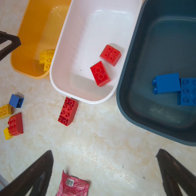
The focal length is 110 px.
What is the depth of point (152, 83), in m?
0.241
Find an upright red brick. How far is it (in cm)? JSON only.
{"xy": [110, 54], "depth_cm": 26.2}
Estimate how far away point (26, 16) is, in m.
0.315
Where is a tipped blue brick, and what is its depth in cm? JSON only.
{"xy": [167, 83], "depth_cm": 20.2}
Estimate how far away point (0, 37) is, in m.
0.198
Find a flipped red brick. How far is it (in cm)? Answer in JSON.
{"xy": [100, 74], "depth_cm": 25.9}
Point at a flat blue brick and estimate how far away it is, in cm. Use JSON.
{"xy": [190, 91], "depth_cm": 20.0}
